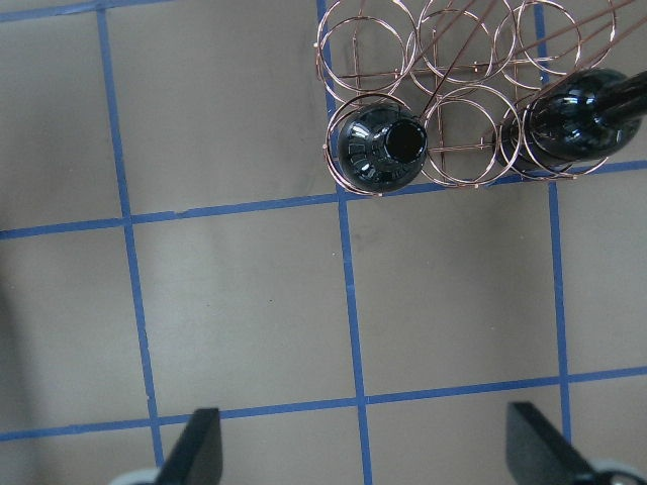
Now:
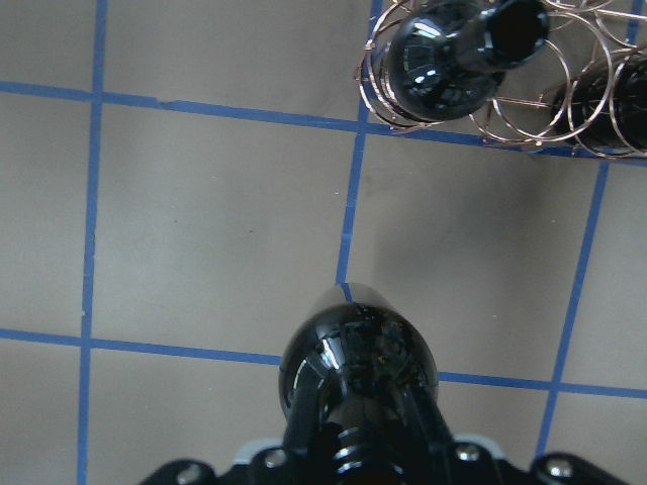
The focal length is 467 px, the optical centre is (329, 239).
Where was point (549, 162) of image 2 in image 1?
[504, 189]
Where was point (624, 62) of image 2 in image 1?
[526, 109]
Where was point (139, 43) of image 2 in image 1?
[152, 173]
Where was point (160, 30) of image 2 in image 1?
[167, 159]
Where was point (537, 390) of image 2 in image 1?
[549, 386]
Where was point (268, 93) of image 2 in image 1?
[260, 187]
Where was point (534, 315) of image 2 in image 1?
[527, 320]
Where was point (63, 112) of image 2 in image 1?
[103, 239]
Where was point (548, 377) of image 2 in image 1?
[555, 372]
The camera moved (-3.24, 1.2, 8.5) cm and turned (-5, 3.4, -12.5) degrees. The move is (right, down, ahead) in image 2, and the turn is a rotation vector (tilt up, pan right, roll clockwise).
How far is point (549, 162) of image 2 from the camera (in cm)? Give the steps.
In image 1: (504, 189)
Lens distortion: small
Corrected for the turn = (504, 189) rotated by (5, -3.4, 12.5) degrees = (486, 185)
Parallax in x = 486 − 549 = -63 px
Pixels from centre = 486 − 329 = 157 px
Depth = (focal length × move right − pixels from centre × move ahead) / parallax = (467 × (-3.24) − 157 × 8.5) / (-63) = (-1513.08 − 1334.5) / (-63) = -2847.58 / (-63) = 45.2 cm
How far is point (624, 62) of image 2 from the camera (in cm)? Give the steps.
In image 1: (526, 109)
Lens distortion: small
Corrected for the turn = (526, 109) rotated by (5, -3.4, 12.5) degrees = (526, 111)
Parallax in x = 526 − 624 = -98 px
Pixels from centre = 526 − 329 = 197 px
Depth = (focal length × move right − pixels from centre × move ahead) / parallax = (467 × (-3.24) − 197 × 8.5) / (-98) = (-1513.08 − 1674.5) / (-98) = -3187.58 / (-98) = 32.5 cm
